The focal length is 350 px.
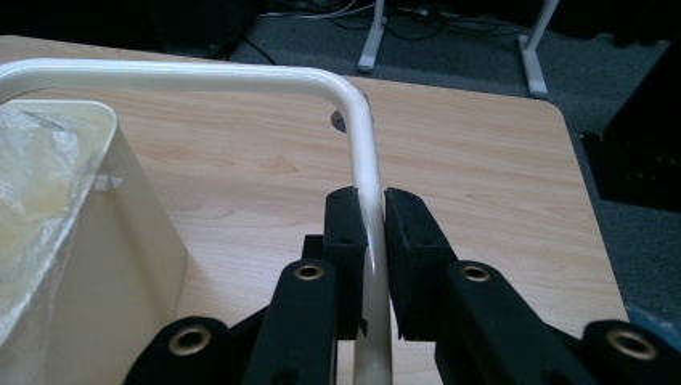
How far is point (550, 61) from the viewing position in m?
1.688

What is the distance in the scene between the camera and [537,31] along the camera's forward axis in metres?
1.606

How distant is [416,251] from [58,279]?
5.85 inches

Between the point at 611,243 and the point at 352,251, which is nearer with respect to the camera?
the point at 352,251

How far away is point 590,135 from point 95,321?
1653 mm

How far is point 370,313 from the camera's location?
0.088 metres

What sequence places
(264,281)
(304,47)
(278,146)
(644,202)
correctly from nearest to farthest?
(264,281) < (278,146) < (644,202) < (304,47)

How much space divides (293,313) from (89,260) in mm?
156

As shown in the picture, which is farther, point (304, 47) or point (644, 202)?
point (304, 47)

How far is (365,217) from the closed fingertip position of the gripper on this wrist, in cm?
0.2

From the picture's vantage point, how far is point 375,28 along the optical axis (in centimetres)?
173.0

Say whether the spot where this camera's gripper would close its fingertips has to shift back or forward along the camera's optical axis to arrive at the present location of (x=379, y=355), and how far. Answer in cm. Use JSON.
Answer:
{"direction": "back", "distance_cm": 3.0}

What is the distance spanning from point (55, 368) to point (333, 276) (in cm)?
15.5

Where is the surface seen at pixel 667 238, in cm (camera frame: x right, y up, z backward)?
(103.1, -14.4, -109.2)

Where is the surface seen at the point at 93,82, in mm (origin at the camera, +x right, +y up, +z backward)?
(-122, 54, -171)

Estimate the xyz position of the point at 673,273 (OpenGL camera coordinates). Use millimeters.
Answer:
(982, -239, -1021)

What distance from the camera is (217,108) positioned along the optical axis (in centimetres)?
41.8

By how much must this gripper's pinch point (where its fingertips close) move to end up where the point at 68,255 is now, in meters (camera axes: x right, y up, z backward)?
(-0.125, -0.021, -0.036)

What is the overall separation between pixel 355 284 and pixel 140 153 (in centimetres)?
37.0

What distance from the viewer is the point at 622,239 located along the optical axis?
107.9 cm

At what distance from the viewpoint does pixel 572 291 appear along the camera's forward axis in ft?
0.944

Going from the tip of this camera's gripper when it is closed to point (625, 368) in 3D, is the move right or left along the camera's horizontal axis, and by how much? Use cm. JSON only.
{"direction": "right", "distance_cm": 3.2}

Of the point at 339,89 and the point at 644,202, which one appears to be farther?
the point at 644,202

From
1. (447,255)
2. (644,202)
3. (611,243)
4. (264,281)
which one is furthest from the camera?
(644,202)

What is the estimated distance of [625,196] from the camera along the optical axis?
1169mm

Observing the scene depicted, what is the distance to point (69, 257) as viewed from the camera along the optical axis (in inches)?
5.98

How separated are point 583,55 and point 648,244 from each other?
1.105 m
